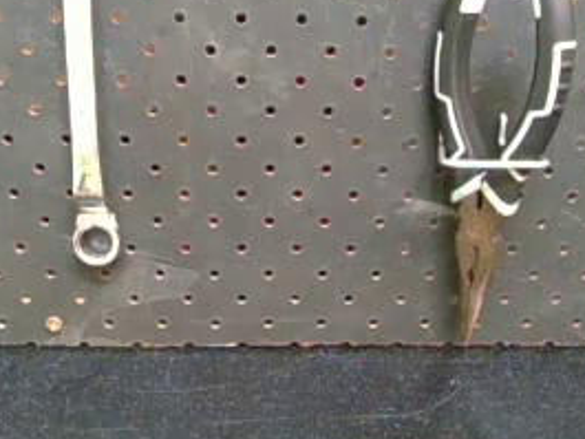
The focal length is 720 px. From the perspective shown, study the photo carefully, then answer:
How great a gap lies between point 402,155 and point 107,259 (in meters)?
0.144

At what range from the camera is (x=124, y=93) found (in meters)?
0.313

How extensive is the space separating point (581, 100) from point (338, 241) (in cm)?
12.6

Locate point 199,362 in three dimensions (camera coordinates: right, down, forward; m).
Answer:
(-0.045, 0.070, 0.344)

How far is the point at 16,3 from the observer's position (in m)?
0.299

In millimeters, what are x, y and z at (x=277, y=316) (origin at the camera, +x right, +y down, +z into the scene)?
(-8, 48, 350)

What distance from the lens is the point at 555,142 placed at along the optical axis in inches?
12.98

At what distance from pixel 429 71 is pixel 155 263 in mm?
153

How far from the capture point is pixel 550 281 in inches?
13.82

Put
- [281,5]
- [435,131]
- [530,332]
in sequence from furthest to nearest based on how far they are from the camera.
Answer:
[530,332], [435,131], [281,5]

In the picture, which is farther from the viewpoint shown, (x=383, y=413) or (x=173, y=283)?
(x=173, y=283)

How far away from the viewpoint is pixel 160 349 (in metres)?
0.352

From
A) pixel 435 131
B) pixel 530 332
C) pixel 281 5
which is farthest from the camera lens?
pixel 530 332

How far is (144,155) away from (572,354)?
0.761 ft

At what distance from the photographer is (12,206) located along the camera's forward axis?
32.7 centimetres

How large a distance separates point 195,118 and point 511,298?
17.6 cm

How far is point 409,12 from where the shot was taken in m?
0.308

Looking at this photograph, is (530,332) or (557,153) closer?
(557,153)

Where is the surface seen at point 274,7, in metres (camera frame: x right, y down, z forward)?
(-0.007, -0.089, 0.305)

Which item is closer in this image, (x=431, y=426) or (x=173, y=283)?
(x=431, y=426)

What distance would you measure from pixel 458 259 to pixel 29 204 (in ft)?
0.662

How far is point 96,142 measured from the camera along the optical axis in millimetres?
312

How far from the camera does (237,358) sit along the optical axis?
13.72 inches
